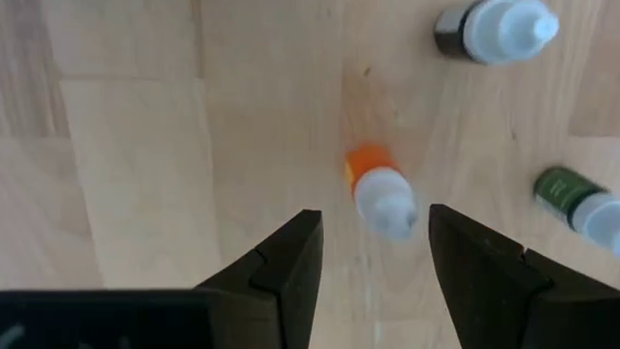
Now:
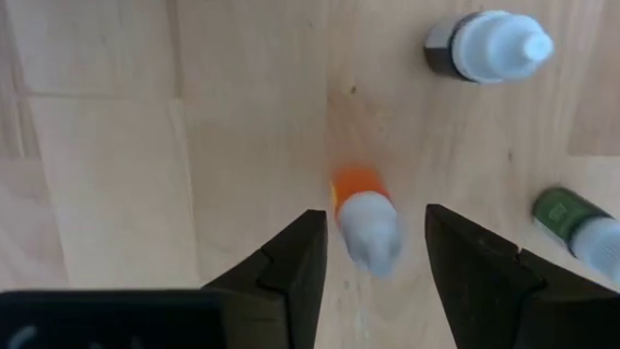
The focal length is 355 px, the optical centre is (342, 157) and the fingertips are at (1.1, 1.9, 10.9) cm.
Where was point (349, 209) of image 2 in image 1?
[365, 184]
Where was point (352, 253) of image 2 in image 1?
[371, 222]
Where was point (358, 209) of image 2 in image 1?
[374, 183]
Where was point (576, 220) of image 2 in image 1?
[576, 196]
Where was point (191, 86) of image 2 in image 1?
[213, 70]
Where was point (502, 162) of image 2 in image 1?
[506, 141]
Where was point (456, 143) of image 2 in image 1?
[463, 123]
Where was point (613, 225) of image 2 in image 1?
[611, 201]
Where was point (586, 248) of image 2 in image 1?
[585, 222]
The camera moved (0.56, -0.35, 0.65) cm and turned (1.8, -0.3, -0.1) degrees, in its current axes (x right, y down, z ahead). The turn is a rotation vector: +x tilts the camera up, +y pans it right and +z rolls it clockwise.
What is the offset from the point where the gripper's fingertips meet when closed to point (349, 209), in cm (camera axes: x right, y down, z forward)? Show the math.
In image 1: (365, 184)
Lens distortion: small
Corrected for the turn = (365, 184) rotated by (-1.8, 0.3, 0.1) degrees = (367, 195)
Disparity in x = 367 − 349 = 18 px
Pixels from centre = 367 − 342 = 25 px
Depth = (focal length × move right − pixels from centre × move ahead) ÷ disparity = (355 × 0.56 − 25 × 0.65) ÷ 18 = (198.8 − 16.25) ÷ 18 = 182.55 ÷ 18 = 10.1 cm
Right of the camera = (x − centre x) × depth ÷ focal length = (349 − 342) × 10.1 ÷ 355 = 0.2 cm
Down from the camera = (y − centre y) × depth ÷ focal length = (209 − 157) × 10.1 ÷ 355 = 1.5 cm
Offset = (right, down, depth) − fingertips = (0.2, 1.5, 10.1) − (1.1, 1.9, 10.9) = (-0.9, -0.4, -0.8) cm
Would closing now pinch that exact spot? yes
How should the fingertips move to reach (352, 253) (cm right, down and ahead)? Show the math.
In image 1: (371, 222)
Lens distortion: small
Corrected for the turn = (371, 222) rotated by (-1.8, 0.3, 0.1) degrees = (373, 234)
Disparity in x = 373 − 352 = 21 px
Pixels from centre = 373 − 342 = 31 px
Depth = (focal length × move right − pixels from centre × move ahead) ÷ disparity = (355 × 0.56 − 31 × 0.65) ÷ 21 = (198.8 − 20.15) ÷ 21 = 178.65 ÷ 21 = 8.5 cm
Right of the camera = (x − centre x) × depth ÷ focal length = (352 − 342) × 8.5 ÷ 355 = 0.2 cm
Down from the camera = (y − centre y) × depth ÷ focal length = (253 − 157) × 8.5 ÷ 355 = 2.3 cm
Offset = (right, down, depth) − fingertips = (0.2, 2.3, 8.5) − (1.1, 1.9, 10.9) = (-0.9, 0.4, -2.4) cm
Would closing now pinch that exact spot? yes
